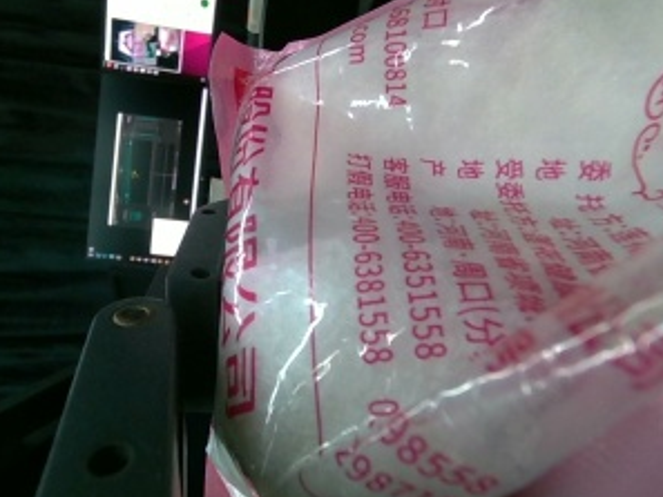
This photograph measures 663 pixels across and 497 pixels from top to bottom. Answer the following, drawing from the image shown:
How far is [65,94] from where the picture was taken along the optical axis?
183.4 cm

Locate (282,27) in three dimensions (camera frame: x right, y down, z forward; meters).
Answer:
(-0.129, -0.570, 1.232)

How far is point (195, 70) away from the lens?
1.674 metres

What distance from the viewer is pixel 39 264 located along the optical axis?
188.2 centimetres

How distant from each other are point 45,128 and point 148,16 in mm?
651

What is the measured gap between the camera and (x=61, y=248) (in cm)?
189.2

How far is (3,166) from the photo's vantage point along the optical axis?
181.6 cm

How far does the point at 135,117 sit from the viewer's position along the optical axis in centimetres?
167.1

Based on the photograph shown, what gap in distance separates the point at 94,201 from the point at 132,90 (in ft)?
1.393

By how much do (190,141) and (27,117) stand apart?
722 millimetres

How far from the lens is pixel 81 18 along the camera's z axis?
71.37 inches

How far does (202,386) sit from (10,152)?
2.193 m

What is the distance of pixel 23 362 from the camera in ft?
6.271

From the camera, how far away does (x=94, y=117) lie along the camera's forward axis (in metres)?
1.862

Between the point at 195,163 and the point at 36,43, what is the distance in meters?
0.837

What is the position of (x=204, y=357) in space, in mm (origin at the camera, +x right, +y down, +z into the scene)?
(-21, 18, 79)

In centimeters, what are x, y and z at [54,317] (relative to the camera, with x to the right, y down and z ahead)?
(-115.6, 29.0, 191.6)
